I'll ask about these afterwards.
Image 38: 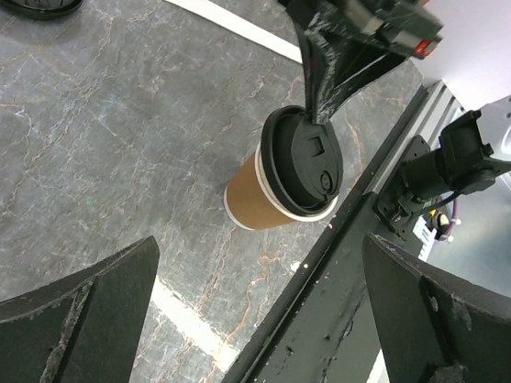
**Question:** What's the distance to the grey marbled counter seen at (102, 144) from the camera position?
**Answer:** 32.8 centimetres

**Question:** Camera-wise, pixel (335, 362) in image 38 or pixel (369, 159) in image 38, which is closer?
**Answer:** pixel (335, 362) in image 38

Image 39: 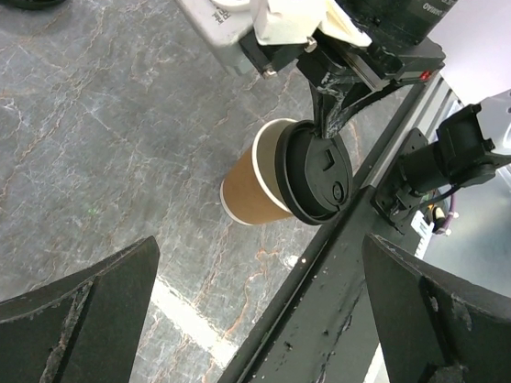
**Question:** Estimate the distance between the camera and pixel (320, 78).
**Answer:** 17.9 centimetres

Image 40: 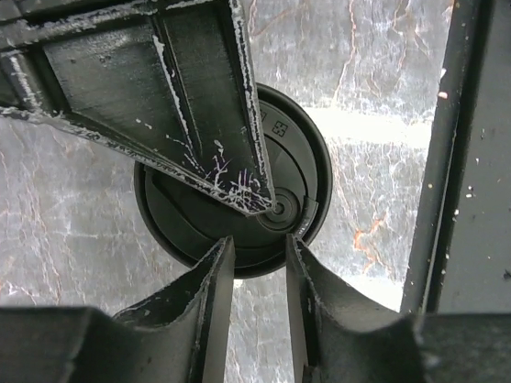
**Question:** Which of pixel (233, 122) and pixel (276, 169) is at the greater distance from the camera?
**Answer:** pixel (276, 169)

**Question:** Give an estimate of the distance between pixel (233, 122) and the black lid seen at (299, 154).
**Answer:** 4.6 centimetres

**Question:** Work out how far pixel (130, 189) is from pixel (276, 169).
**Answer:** 14.1 centimetres

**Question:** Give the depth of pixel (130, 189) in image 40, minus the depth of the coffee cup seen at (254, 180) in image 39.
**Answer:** -4.0 centimetres

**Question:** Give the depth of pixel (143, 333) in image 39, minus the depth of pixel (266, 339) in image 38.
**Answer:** -6.1 centimetres

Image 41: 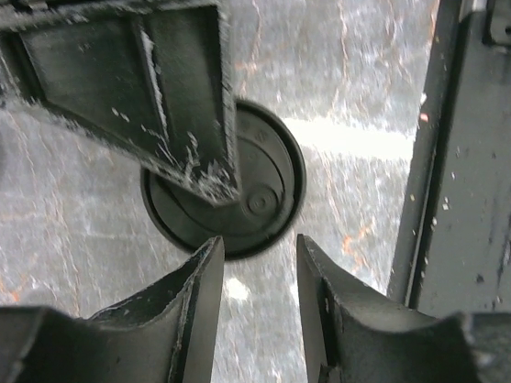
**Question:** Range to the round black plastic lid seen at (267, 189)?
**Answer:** 17.6 centimetres

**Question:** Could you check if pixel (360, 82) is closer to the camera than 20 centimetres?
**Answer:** no

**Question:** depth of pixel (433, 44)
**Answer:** 28.5 centimetres

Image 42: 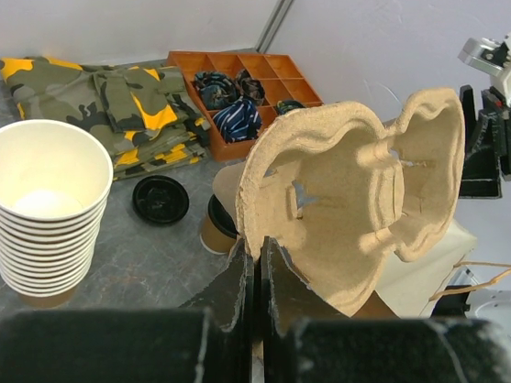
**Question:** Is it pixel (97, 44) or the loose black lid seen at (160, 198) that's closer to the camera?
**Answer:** the loose black lid seen at (160, 198)

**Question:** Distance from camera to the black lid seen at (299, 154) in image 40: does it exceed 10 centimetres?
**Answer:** yes

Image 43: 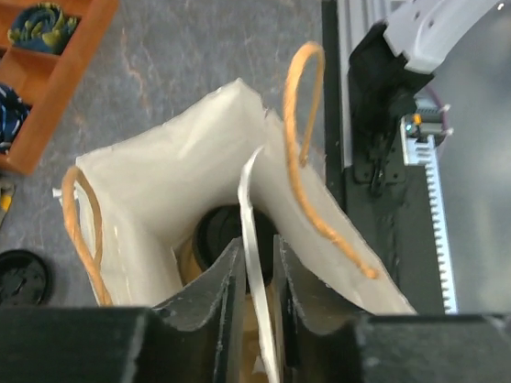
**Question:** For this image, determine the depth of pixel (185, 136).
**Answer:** 24.2 centimetres

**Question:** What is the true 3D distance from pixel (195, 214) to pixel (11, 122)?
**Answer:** 33.7 centimetres

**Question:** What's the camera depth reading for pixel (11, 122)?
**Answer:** 49.3 centimetres

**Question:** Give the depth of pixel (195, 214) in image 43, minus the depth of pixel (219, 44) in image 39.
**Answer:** 20.6 centimetres

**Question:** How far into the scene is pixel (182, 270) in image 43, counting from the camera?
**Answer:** 39.8 centimetres

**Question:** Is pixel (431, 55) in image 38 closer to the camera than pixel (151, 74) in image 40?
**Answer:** no

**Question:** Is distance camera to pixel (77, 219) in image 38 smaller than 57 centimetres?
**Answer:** yes

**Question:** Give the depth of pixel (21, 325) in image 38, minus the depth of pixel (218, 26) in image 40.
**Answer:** -3.6 centimetres

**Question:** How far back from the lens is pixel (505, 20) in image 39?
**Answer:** 60.4 centimetres

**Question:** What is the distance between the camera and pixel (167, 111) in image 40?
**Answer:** 11.4 centimetres

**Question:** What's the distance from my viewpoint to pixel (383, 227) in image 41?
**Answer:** 28.5 centimetres

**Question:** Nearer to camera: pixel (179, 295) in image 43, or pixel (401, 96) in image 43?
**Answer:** pixel (179, 295) in image 43

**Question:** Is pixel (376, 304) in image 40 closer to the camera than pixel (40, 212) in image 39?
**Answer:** yes

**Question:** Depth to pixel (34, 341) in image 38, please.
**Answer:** 7.0 centimetres

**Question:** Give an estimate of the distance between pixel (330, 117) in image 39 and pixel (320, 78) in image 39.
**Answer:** 7.9 centimetres

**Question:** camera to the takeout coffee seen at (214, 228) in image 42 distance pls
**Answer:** 53.7 centimetres

